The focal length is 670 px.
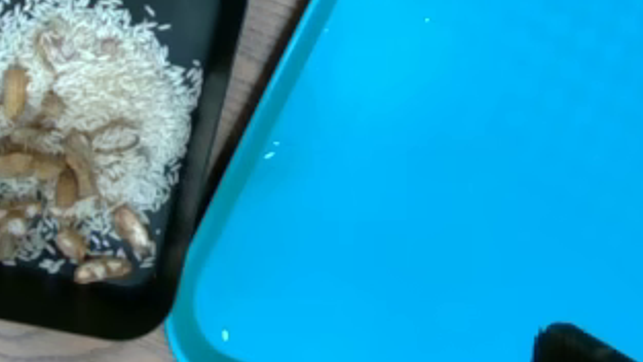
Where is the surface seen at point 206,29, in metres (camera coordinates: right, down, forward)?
(-0.056, -0.074, 0.316)

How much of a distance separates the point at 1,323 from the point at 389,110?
22.6 centimetres

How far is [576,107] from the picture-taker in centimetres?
36.6

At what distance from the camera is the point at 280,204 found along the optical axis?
1.134ft

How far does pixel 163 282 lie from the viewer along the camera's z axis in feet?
1.108

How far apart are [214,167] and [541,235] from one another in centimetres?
18.1

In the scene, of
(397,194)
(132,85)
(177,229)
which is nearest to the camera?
(132,85)

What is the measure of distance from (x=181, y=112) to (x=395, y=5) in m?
0.119

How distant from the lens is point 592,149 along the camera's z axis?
373 millimetres

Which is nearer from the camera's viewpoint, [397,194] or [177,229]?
[177,229]

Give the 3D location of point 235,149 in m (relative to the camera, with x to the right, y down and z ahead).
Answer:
(-0.044, -0.016, 0.336)

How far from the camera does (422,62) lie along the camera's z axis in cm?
34.3

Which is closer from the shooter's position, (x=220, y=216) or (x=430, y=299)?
(x=220, y=216)

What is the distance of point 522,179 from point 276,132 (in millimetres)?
136

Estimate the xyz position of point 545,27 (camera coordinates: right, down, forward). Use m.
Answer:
(0.115, -0.080, 0.352)

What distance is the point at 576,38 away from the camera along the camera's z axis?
357mm

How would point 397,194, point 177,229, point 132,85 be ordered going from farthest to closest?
point 397,194, point 177,229, point 132,85

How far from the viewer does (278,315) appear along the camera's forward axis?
1.179 ft

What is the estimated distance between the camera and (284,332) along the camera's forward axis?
0.362 meters

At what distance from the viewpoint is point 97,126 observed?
0.307 m

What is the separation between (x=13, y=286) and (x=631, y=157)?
0.330 metres

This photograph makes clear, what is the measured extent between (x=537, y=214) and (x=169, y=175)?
0.649 feet
